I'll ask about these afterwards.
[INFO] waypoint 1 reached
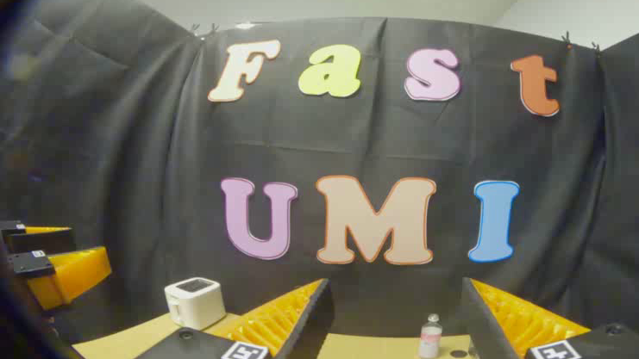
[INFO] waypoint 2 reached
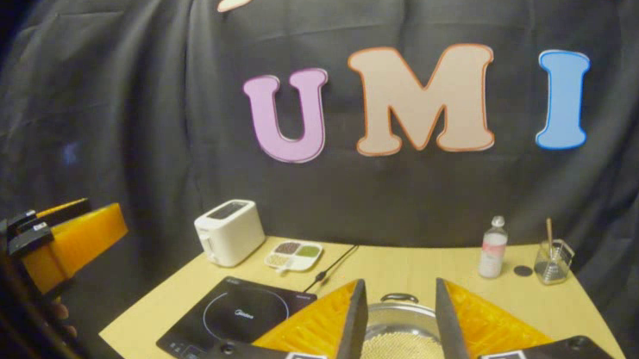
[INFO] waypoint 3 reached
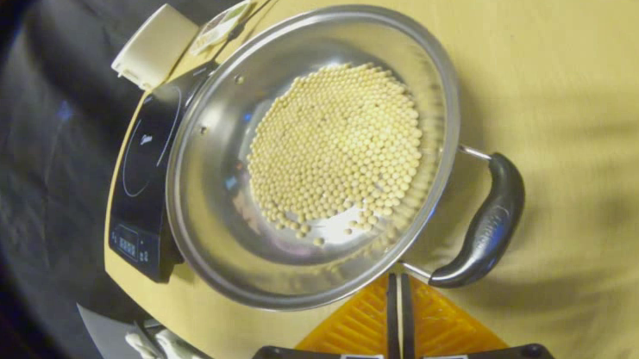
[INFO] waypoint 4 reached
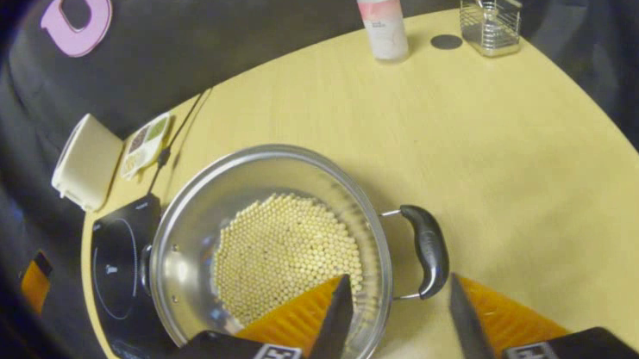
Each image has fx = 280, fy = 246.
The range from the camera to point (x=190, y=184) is twelve inches.
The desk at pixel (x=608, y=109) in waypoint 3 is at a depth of five inches.
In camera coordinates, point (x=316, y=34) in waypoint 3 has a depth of nine inches.
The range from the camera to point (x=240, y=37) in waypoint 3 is eighteen inches.
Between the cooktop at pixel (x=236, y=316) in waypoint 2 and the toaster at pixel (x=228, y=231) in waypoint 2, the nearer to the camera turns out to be the cooktop.
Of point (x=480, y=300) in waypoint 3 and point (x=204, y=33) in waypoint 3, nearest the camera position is point (x=480, y=300) in waypoint 3.
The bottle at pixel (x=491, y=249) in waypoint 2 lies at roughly twenty-two inches from the camera.
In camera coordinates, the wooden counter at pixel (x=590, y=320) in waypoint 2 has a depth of twelve inches.
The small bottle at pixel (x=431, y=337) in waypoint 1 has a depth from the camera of twenty-five inches.
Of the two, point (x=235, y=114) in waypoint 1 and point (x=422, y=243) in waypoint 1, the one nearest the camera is point (x=422, y=243) in waypoint 1.
